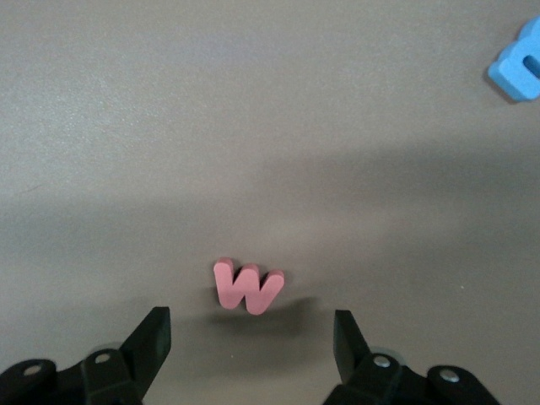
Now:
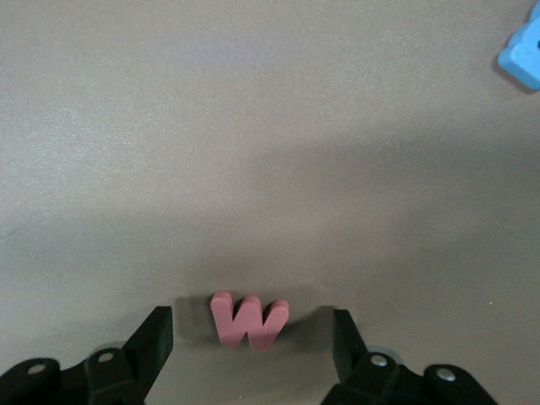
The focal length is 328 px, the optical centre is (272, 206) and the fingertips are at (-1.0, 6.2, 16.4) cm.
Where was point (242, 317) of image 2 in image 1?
[241, 282]
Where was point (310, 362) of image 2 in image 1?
[305, 337]
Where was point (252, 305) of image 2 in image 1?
[251, 272]
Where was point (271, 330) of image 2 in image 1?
[267, 295]
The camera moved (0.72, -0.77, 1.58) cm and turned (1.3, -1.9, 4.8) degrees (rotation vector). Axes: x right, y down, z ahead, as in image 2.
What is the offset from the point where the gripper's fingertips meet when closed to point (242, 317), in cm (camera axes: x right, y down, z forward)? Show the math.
In image 1: (241, 282)
Lens distortion: small
Without the rotation = (241, 282) rotated by (-1.3, 1.9, -4.8) degrees = (259, 292)
Disparity in y = 292 − 317 = -25 px
Pixels from centre = 292 − 206 = 86 px
Depth = (focal length × move down − pixels from centre × move ahead) / disparity = (328 × (-0.77) − 86 × 1.58) / (-25) = (-252.56 − 135.88) / (-25) = -388.44 / (-25) = 15.5 cm
Right of the camera = (x − centre x) × depth / focal length = (242 − 272) × 15.5 / 328 = -1.4 cm
Down from the camera = (y − centre y) × depth / focal length = (317 − 206) × 15.5 / 328 = 5.2 cm
From the fingertips = (right, down, depth) − fingertips = (-1.4, 5.2, 15.5) − (-1.0, 6.2, 16.4) = (-0.4, -1.0, -0.9) cm
Between the fingers? yes
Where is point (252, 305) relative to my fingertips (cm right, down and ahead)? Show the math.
In image 1: (251, 272)
Lens distortion: small
Without the rotation = (251, 272) rotated by (-1.3, 1.9, -4.8) degrees = (268, 281)
Disparity in y = 281 − 305 = -24 px
Pixels from centre = 281 − 206 = 75 px
Depth = (focal length × move down − pixels from centre × move ahead) / disparity = (328 × (-0.77) − 75 × 1.58) / (-24) = (-252.56 − 118.5) / (-24) = -371.06 / (-24) = 15.5 cm
Right of the camera = (x − centre x) × depth / focal length = (252 − 272) × 15.5 / 328 = -0.9 cm
Down from the camera = (y − centre y) × depth / focal length = (305 − 206) × 15.5 / 328 = 4.7 cm
From the fingertips = (right, down, depth) − fingertips = (-0.9, 4.7, 15.5) − (-1.0, 6.2, 16.4) = (0.1, -1.5, -0.9) cm
Between the fingers? maybe
